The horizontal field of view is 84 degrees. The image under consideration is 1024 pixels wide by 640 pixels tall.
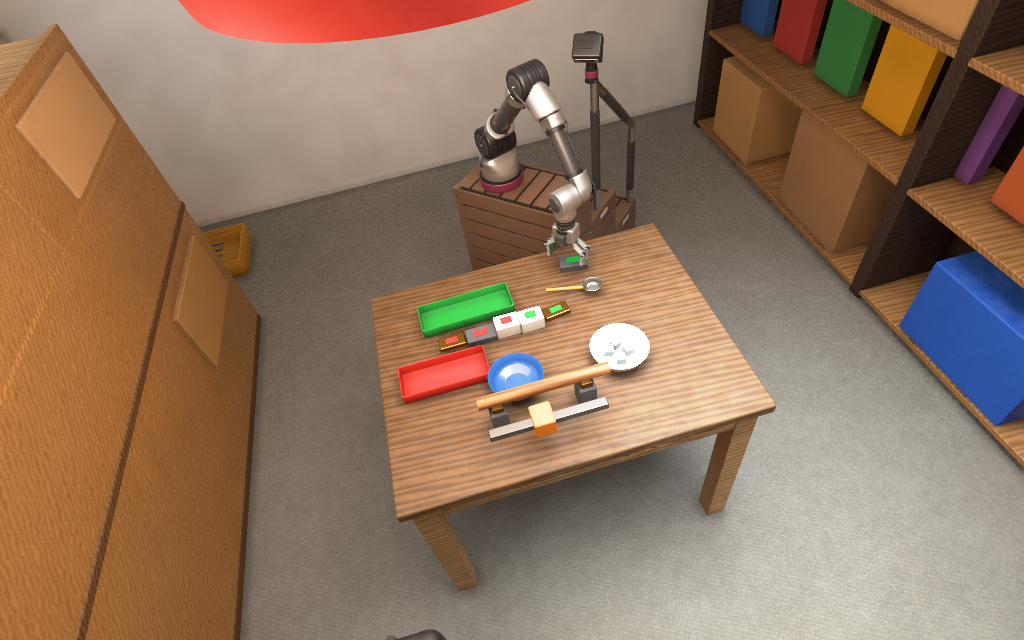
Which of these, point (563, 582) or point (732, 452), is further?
point (563, 582)

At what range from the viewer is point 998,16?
1810 millimetres

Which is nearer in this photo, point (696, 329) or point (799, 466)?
point (696, 329)

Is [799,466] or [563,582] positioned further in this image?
[799,466]

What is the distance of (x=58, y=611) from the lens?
1.369 meters

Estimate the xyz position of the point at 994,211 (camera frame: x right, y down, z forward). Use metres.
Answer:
(1.823, -0.410, 2.160)

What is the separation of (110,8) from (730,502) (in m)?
3.749

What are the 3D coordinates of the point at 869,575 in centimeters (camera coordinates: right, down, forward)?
(124.6, 89.0, 199.3)

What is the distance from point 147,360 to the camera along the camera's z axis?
200.7 centimetres

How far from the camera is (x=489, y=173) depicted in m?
2.236

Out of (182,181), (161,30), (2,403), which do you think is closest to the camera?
(2,403)

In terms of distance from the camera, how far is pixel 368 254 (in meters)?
3.475

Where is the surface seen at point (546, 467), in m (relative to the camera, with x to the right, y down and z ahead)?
(0.095, 0.404, 1.568)

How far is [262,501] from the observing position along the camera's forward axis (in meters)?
2.477

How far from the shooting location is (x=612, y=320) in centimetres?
188.0

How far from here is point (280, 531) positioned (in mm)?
2376

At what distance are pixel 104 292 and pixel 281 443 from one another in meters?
1.060

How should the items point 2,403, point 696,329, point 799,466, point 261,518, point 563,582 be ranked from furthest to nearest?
point 261,518, point 799,466, point 563,582, point 696,329, point 2,403

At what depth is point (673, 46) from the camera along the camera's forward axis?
379.8 cm

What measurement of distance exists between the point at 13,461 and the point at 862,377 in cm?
295.0

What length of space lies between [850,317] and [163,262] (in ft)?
10.020

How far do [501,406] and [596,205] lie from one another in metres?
1.223

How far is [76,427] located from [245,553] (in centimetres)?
99.1
